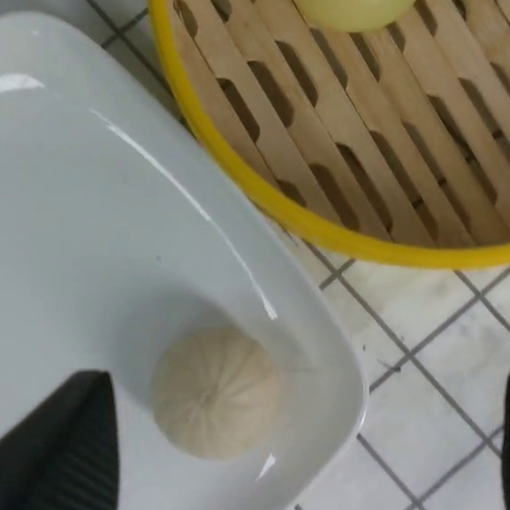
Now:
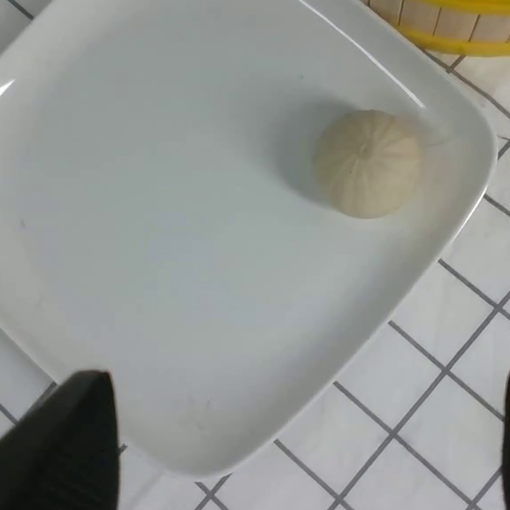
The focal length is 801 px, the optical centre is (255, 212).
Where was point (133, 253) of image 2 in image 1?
out of view
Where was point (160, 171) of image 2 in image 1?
out of view
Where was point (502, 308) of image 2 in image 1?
out of view
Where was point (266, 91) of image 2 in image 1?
[113, 271]
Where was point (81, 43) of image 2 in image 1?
out of view
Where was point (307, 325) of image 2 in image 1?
out of view
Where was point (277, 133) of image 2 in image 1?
[119, 326]
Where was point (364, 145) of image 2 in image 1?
[207, 393]
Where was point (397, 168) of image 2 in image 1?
[243, 422]
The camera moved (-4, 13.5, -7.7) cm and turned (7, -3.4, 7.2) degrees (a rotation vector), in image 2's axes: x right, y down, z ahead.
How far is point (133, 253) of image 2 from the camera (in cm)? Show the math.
In image 1: out of view, so can't triangulate
Depth ≈ 40.8 cm
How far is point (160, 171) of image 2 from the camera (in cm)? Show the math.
In image 1: out of view, so can't triangulate
Depth ≈ 41.5 cm
